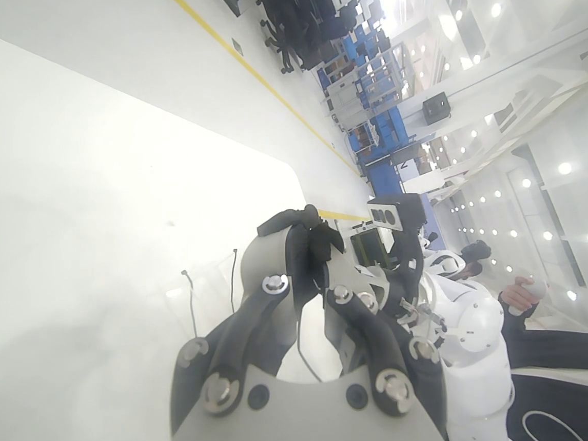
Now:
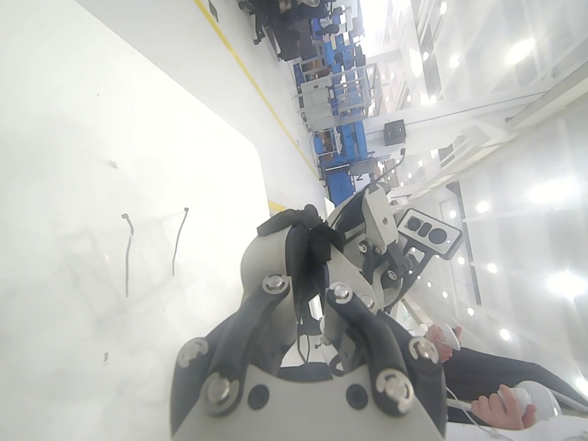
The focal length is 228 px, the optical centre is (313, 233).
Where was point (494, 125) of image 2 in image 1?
[565, 68]
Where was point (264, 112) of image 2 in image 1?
[296, 125]
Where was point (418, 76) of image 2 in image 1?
[454, 39]
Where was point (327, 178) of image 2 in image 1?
[369, 173]
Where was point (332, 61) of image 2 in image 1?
[355, 55]
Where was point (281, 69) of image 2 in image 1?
[306, 79]
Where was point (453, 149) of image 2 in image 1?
[513, 109]
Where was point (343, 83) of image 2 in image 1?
[369, 73]
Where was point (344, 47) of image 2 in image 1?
[365, 37]
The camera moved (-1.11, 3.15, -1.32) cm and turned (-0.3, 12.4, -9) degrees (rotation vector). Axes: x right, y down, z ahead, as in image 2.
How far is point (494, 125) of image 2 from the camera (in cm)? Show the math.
In image 1: (565, 68)
Lens distortion: small
With the camera's turn undone = (565, 68) rotated by (0.3, -12.4, 9) degrees = (493, 127)
Shift in y = 127 - 125 = 2 px, too small to triangulate
Estimated depth ≈ 454.8 cm
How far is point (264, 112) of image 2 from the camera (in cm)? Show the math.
In image 1: (296, 125)
Lens distortion: small
With the camera's turn undone = (296, 125) rotated by (0.3, -12.4, 9) degrees = (263, 115)
Shift in y = 115 - 112 = 3 px, too small to triangulate
Estimated depth ≈ 287.9 cm
